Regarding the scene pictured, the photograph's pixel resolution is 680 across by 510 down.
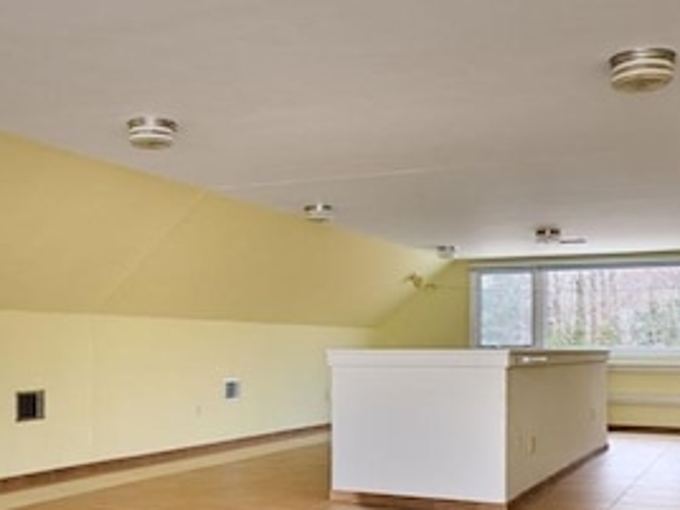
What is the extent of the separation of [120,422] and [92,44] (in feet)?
16.5

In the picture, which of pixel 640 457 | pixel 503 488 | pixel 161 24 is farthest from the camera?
pixel 640 457

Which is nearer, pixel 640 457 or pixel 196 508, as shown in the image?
pixel 196 508

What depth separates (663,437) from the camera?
11291 millimetres

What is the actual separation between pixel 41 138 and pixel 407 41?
8.08 feet

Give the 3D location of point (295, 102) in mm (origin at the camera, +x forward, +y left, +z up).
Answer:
(4786, 227, 741)

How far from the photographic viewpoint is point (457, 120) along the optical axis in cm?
522

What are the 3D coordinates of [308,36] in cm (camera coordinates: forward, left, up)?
(381, 13, 84)

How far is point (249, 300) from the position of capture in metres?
9.85

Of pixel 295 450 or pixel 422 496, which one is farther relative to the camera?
pixel 295 450

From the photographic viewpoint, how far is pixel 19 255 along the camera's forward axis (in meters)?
6.50

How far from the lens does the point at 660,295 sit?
12.3m

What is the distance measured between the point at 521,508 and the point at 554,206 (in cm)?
278

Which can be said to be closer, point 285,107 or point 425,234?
point 285,107

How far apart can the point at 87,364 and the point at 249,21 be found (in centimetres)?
491

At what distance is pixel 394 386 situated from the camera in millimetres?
6607

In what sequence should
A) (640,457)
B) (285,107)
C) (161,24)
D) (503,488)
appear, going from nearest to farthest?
(161,24)
(285,107)
(503,488)
(640,457)

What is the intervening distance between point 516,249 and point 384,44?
781 cm

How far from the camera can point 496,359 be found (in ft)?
20.9

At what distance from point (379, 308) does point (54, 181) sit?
24.0ft

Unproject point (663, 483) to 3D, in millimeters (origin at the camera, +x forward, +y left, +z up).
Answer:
(7642, -2550, -1819)

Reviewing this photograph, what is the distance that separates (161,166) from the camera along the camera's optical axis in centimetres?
622

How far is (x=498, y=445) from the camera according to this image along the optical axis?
6299mm
